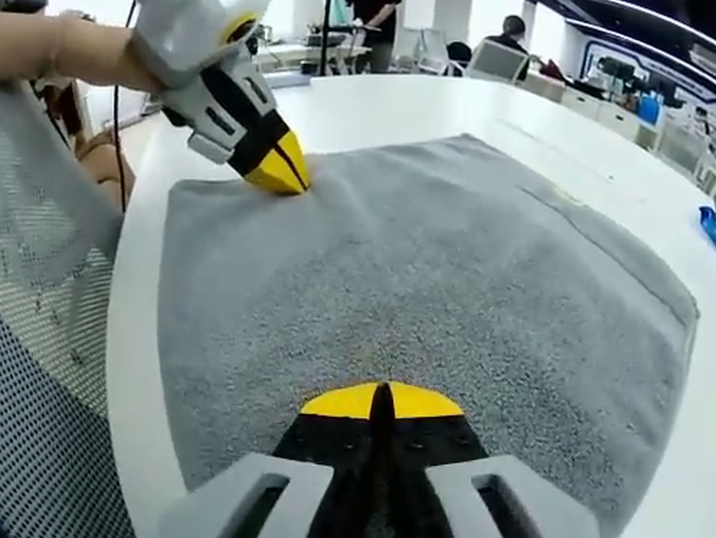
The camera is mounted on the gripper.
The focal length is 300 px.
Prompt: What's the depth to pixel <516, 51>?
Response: Close to 1.650 m.

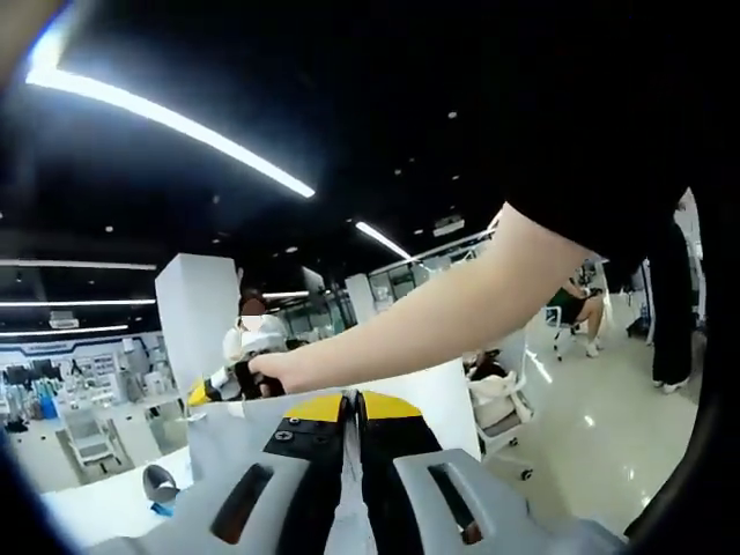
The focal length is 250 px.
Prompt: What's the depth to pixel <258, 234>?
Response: Close to 3.573 m.

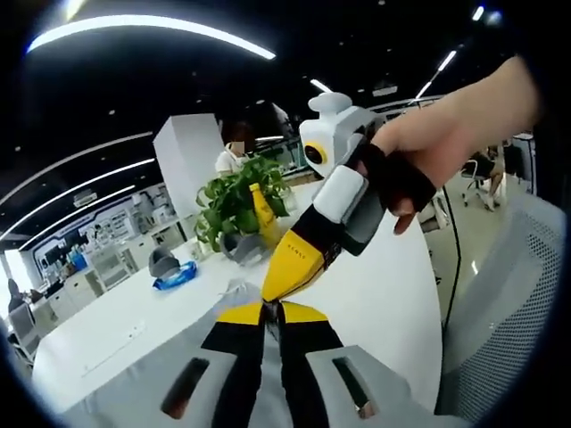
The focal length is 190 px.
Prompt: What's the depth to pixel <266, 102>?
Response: Close to 3.913 m.

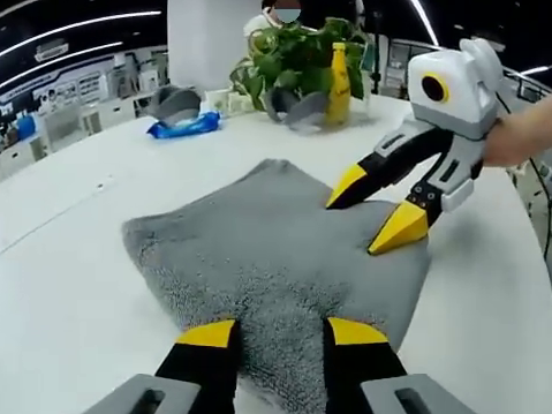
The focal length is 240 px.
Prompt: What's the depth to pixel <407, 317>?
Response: Close to 0.128 m.

